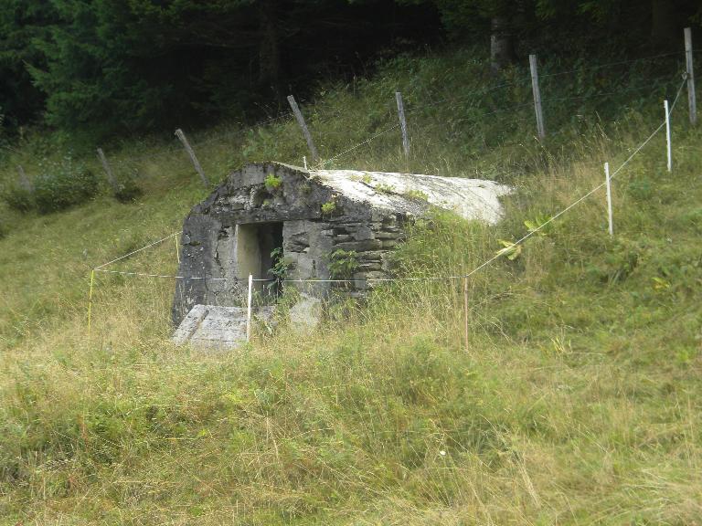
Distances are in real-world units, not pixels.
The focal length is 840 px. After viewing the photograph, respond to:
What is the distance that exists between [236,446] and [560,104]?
30.9ft

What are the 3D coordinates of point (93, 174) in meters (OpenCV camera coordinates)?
(-6.46, -2.22, 21.02)

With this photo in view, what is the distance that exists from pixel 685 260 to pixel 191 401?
189 inches

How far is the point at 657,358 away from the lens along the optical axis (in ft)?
21.6

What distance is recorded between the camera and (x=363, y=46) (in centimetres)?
2028

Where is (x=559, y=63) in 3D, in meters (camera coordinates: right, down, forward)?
(3.63, -3.47, 14.55)

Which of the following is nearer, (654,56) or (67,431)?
(67,431)

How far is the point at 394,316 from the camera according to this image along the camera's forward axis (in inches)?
297

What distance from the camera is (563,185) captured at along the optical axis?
10086 mm

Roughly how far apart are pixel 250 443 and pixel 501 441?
1.69 metres

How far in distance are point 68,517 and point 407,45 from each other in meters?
16.1

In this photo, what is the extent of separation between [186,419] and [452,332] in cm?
238

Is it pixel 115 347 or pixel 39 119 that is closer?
pixel 115 347

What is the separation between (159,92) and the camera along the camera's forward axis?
21297 millimetres

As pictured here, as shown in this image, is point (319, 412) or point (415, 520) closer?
point (415, 520)

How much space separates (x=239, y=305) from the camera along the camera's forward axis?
994 centimetres

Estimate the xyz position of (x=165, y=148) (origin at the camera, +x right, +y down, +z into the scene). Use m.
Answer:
(-4.79, -2.97, 21.64)

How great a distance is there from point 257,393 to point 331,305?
2.61 m

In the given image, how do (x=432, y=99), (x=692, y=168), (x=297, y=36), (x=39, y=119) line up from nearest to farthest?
(x=692, y=168)
(x=432, y=99)
(x=297, y=36)
(x=39, y=119)

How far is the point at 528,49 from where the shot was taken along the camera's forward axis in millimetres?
16297

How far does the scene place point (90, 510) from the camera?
17.9 ft

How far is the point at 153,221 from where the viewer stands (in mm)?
17188

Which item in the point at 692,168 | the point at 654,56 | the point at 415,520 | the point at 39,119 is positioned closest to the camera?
the point at 415,520
